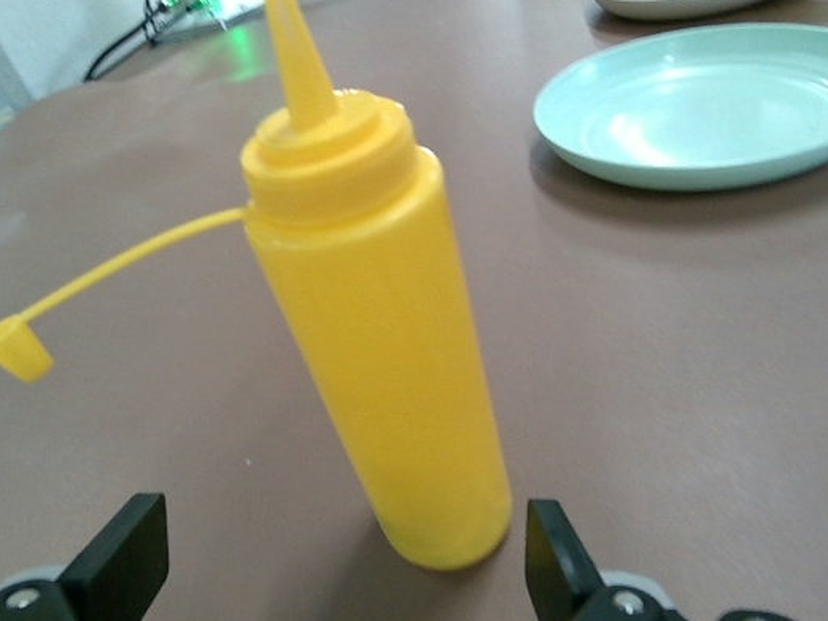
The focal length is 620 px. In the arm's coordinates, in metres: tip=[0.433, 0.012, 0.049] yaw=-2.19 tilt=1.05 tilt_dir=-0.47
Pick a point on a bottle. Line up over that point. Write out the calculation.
Bottle: at (348, 221)
Spot straight below the gripper: (406, 606)
Offset right in the picture ≈ 0.024 m, ignoring height (the point only appears left of the landing spot because of the viewpoint)
Offset up in the picture ≈ 0.011 m
Picture right, in the arm's axes = (cos(yaw), sin(yaw)) = (cos(-2.19), sin(-2.19)) = (-0.580, -0.814)
Picture up, in the arm's axes = (-sin(yaw), cos(yaw)) = (0.814, -0.580)
Move = offset right * picture right + offset up * picture up = 0.024 * (-0.580, -0.814) + 0.011 * (0.814, -0.580) = (-0.005, -0.026) m
Goal = tip + move = (0.433, 0.012) + (-0.005, -0.026) = (0.428, -0.014) m
Distance to move = sqrt((-0.005)^2 + (-0.026)^2) = 0.026 m
Already lined up (within 0.02 m)? 0.026 >= 0.02, so no
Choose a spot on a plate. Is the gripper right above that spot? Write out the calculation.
Plate: at (730, 104)
Spot straight below the gripper: (406, 606)
Offset right in the picture ≈ 0.221 m
Offset up in the picture ≈ 0.279 m
Picture right, in the arm's axes = (cos(yaw), sin(yaw)) = (cos(-2.19), sin(-2.19)) = (-0.580, -0.814)
Picture up, in the arm's axes = (-sin(yaw), cos(yaw)) = (0.814, -0.580)
Move = offset right * picture right + offset up * picture up = 0.221 * (-0.580, -0.814) + 0.279 * (0.814, -0.580) = (0.099, -0.342) m
Goal = tip + move = (0.433, 0.012) + (0.099, -0.342) = (0.532, -0.330) m
Distance to move = sqrt(0.099^2 + (-0.342)^2) = 0.356 m
Lined up (within 0.02 m)? 0.356 >= 0.02, so no
